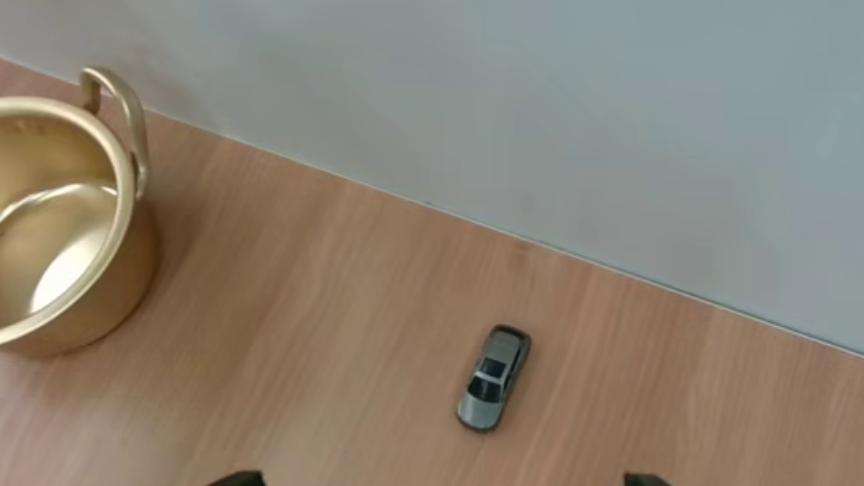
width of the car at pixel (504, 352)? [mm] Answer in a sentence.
Edge to edge, the car at pixel (504, 352) spans 24 mm.
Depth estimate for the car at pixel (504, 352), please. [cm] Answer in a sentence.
Seen from the camera, the car at pixel (504, 352) lies at a depth of 37.6 cm.
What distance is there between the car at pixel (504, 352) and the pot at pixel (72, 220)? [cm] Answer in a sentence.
The actual distance between the car at pixel (504, 352) and the pot at pixel (72, 220) is close to 31.5 cm.
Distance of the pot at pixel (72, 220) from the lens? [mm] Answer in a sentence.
The estimated depth of the pot at pixel (72, 220) from the camera is 431 mm.
